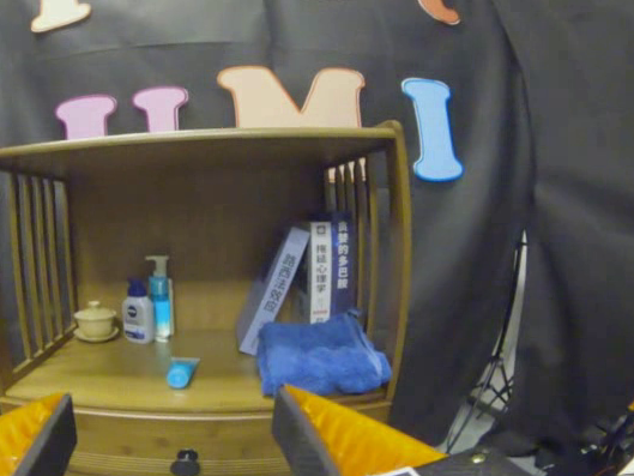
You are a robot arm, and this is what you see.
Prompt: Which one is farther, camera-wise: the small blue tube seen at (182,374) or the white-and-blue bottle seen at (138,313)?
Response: the white-and-blue bottle

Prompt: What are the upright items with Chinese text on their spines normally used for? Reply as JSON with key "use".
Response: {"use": "reading"}

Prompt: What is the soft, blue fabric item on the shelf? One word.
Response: Towel

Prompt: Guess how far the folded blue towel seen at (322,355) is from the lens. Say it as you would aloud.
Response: twenty inches

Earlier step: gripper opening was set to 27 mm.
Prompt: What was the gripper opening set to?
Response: 27 mm

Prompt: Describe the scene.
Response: A wooden shelf unit with slatted sides stands in front of a dark curtain decorated with large colored letters. On it are a lidded cup, some bottles, a small tube, a few books and a blue cloth. Orange and dark gripper fingers show at the bottom of the view.

